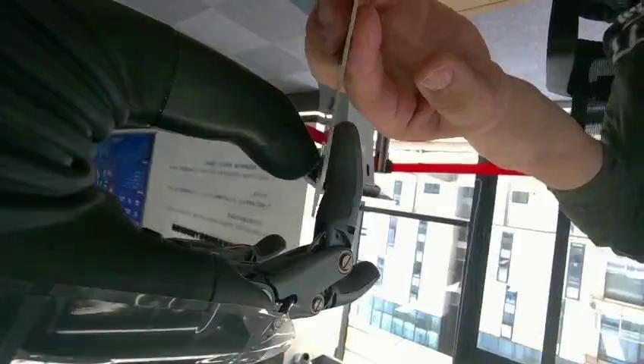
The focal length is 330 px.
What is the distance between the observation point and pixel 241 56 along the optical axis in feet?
9.052
